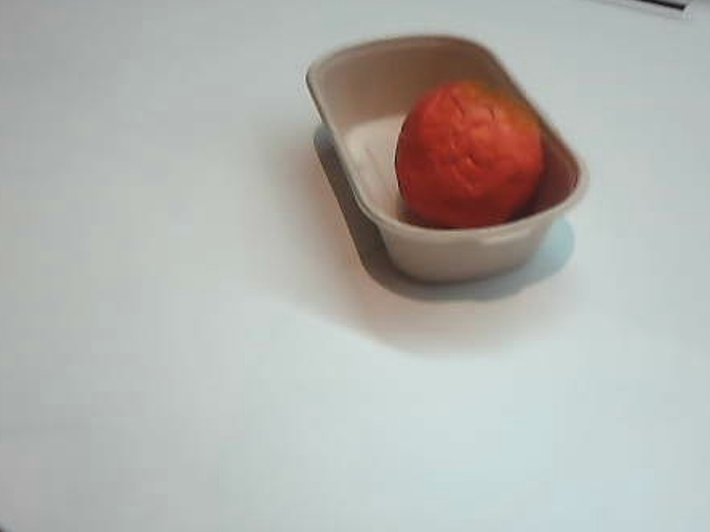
How far does the surface at [533, 459] lie from the point of view of this shot? I need it in cm.
It's roughly 28.8 centimetres from the lens.
What distance is the surface at [64, 144] from the camera at? I need it in cm.
46.6 centimetres or so.
Guess how far the surface at [614, 48] is from the lens. I need it in cm.
Its depth is about 53.1 centimetres.
What depth does the camera see the surface at [387, 150] at? I need it in cm.
Maybe 44.7 centimetres.
How far does the surface at [135, 440] lie from the point of view of this shot? I need it in cm.
It's about 30.4 centimetres away.
Of the two, the surface at [274, 98] and the surface at [411, 403], which one is farther back?
Probably the surface at [274, 98].
Judging from the image, how far is the surface at [135, 440] from the surface at [64, 144]? I need it in cm.
Around 23.7 centimetres.
